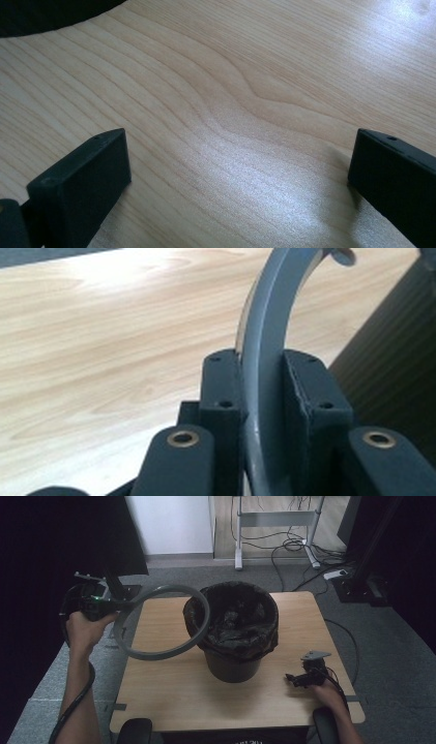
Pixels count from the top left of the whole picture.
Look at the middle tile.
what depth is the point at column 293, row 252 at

12.1 centimetres

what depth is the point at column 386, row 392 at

31.2 centimetres

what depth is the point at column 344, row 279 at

58.6 centimetres

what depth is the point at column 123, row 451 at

37.6 centimetres

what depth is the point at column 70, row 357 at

41.5 centimetres

